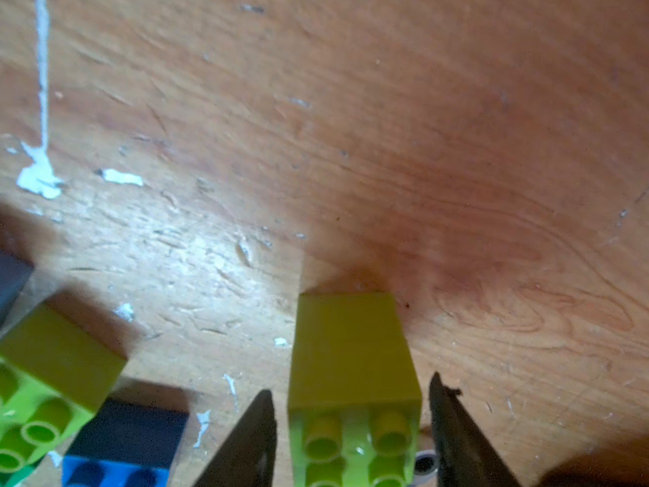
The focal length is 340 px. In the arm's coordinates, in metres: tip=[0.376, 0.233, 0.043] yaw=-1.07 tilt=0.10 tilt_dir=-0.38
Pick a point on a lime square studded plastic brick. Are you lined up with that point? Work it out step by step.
Lime square studded plastic brick: at (355, 379)
Where the gripper would land: (357, 409)
Offset right in the image ≈ -0.002 m
Offset up in the image ≈ 0.016 m
Image right, in the arm's axes = (cos(yaw), sin(yaw)) = (cos(-1.07), sin(-1.07)) = (0.480, -0.877)
Image up, in the arm's axes = (-sin(yaw), cos(yaw)) = (0.877, 0.480)
Move = offset right · image right + offset up · image up = -0.002 · (0.480, -0.877) + 0.016 · (0.877, 0.480) = (0.013, 0.009) m
Goal = tip + move = (0.376, 0.233) + (0.013, 0.009) = (0.389, 0.242) m
Length of the move = √(0.013² + 0.009²) = 0.016 m
Lined up (within 0.02 m)? 0.016 < 0.02, so yes
